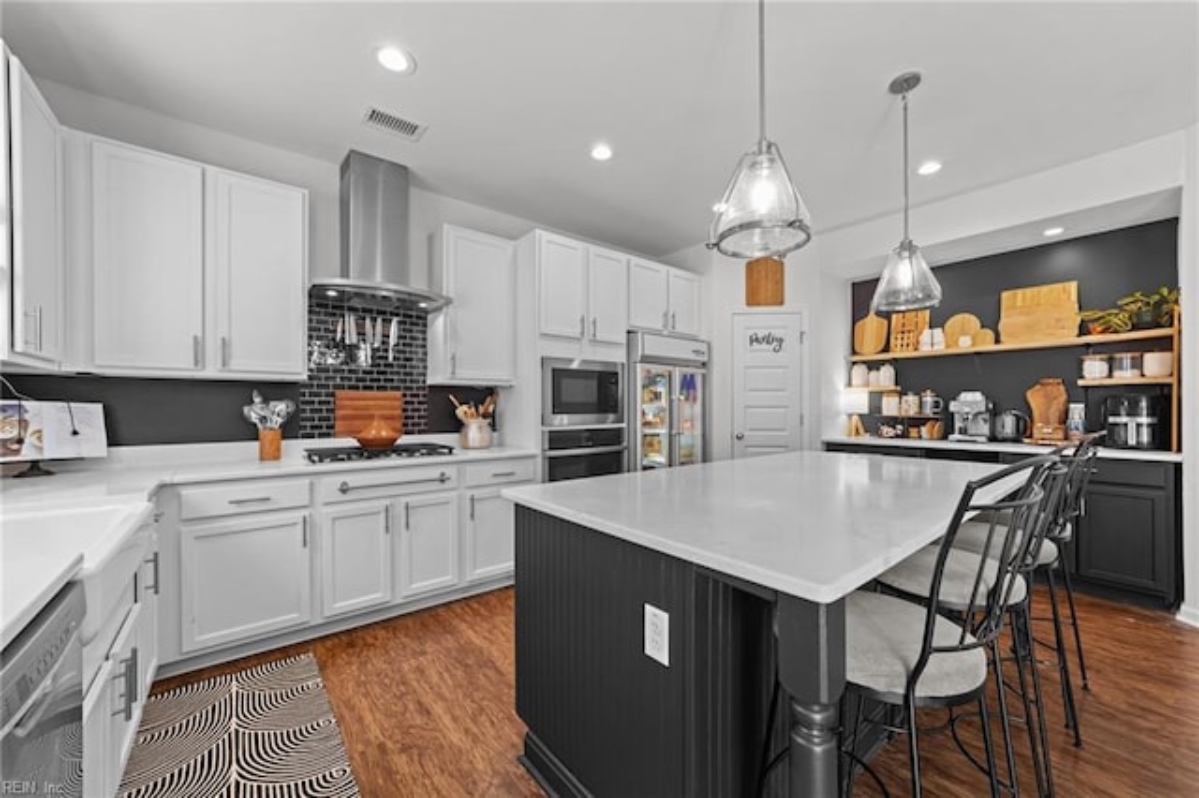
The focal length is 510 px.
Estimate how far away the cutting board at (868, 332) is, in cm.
459.4
